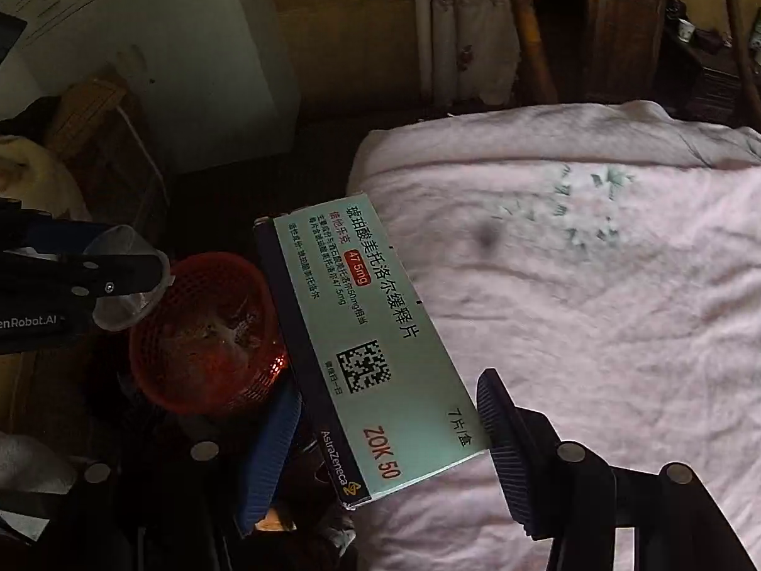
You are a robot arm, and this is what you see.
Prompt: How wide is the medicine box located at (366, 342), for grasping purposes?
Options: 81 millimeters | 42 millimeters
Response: 42 millimeters

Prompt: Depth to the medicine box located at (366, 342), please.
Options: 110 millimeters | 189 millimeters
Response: 110 millimeters

